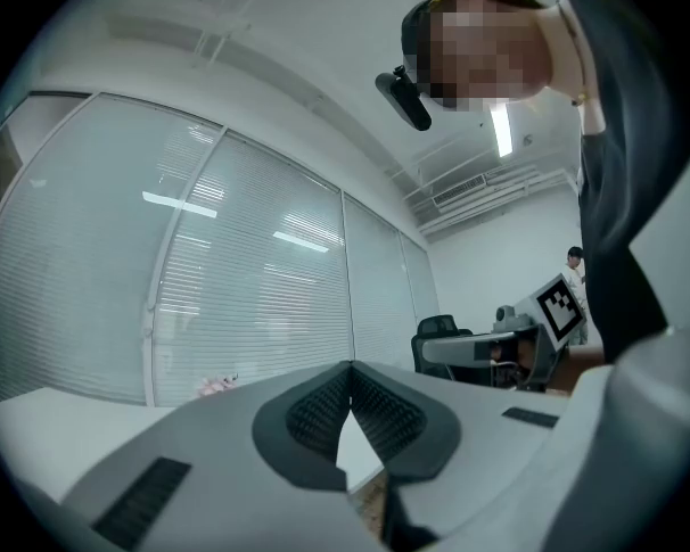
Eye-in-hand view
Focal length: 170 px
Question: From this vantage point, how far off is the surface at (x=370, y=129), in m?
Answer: It's roughly 1.80 m from the lens.

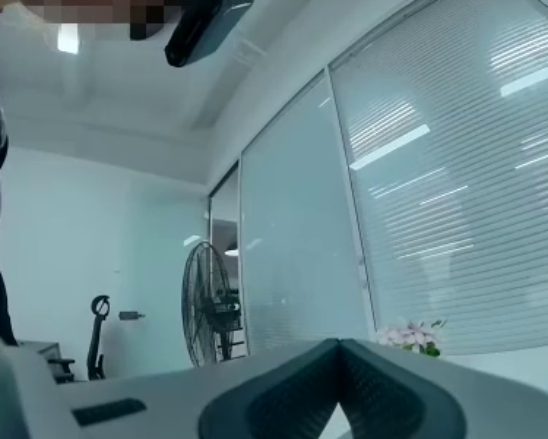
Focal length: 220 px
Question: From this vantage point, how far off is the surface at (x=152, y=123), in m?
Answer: It's roughly 2.80 m from the lens.

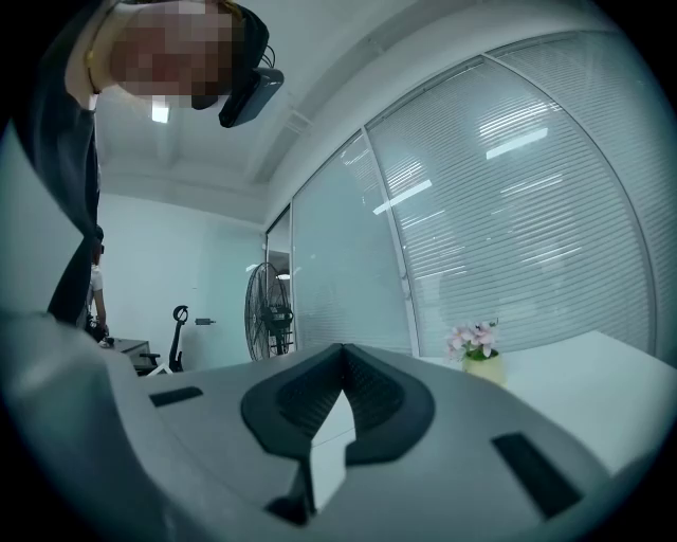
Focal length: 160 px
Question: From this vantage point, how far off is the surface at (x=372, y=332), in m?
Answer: It's roughly 0.82 m from the lens.

